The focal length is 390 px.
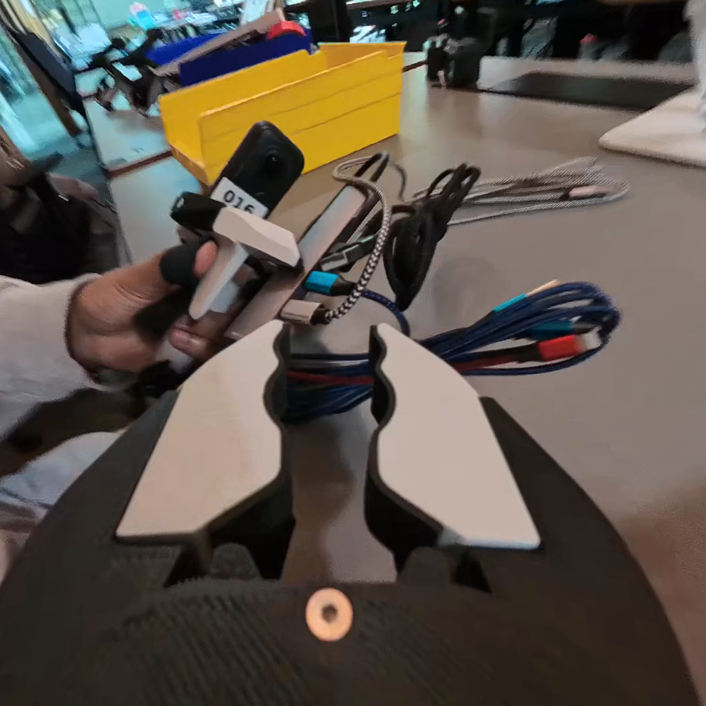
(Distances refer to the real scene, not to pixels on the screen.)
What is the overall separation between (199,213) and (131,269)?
55 mm

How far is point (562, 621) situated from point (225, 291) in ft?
0.669

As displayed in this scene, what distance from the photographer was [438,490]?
0.240ft

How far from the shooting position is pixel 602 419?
0.652 feet

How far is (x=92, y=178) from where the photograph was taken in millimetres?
3255

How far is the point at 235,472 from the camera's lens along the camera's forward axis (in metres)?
0.073

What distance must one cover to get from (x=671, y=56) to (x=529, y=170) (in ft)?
7.897

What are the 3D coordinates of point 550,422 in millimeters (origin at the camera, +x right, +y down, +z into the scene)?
(99, 35, 202)

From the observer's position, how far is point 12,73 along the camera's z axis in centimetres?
423.9

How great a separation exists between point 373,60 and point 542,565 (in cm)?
55.4

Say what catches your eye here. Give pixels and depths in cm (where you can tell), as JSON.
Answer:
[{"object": "black cable coil", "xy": [418, 232]}, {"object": "yellow bin", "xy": [294, 108], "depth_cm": 44.4}, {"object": "grey table", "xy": [617, 386], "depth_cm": 21.0}, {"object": "hub", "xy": [327, 227], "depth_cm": 18.1}]

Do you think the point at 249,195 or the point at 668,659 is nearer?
the point at 668,659

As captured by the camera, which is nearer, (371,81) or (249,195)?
(249,195)

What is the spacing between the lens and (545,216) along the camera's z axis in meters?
0.337

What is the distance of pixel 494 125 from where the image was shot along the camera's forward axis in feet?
1.654

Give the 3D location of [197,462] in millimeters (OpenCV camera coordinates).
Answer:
(-31, 22, 75)

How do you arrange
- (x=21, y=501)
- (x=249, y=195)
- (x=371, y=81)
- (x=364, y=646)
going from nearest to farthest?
(x=364, y=646) < (x=249, y=195) < (x=21, y=501) < (x=371, y=81)

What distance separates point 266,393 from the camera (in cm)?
9.4
